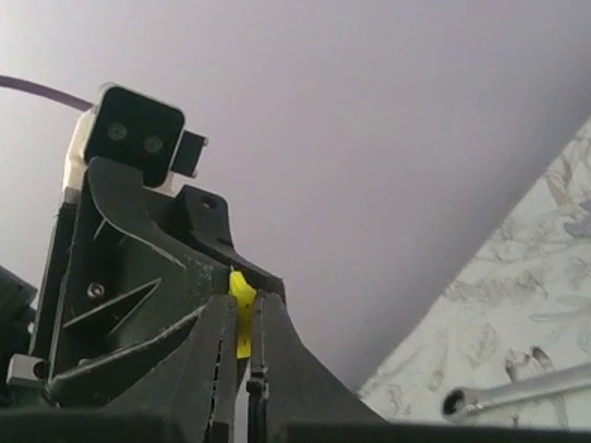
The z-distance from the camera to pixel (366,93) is 25.6 inches.
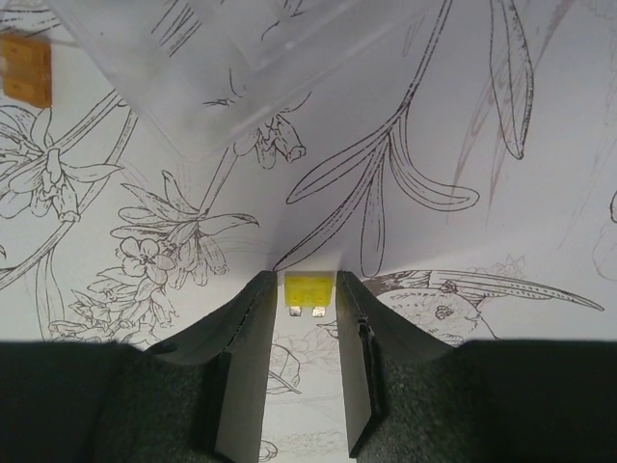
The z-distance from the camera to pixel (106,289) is 6.0 inches.
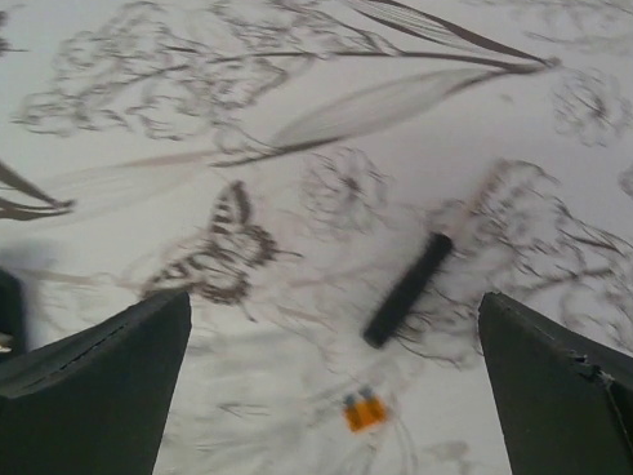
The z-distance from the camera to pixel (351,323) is 10.8 inches.
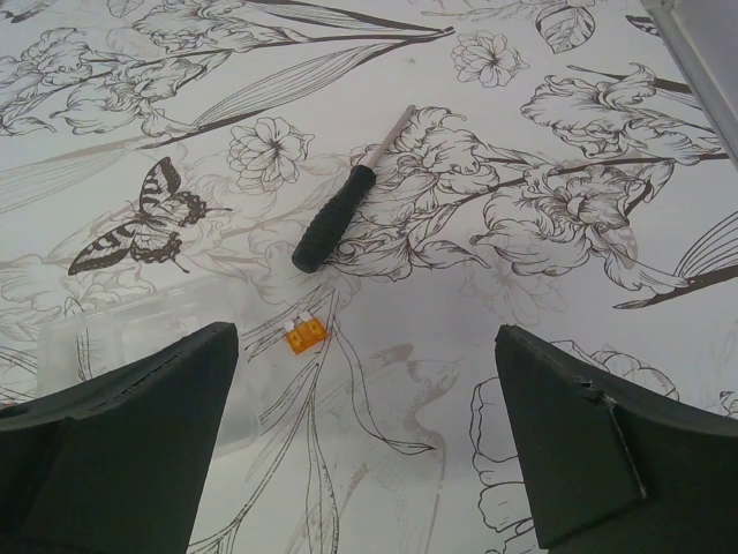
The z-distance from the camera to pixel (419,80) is 12.6 inches.
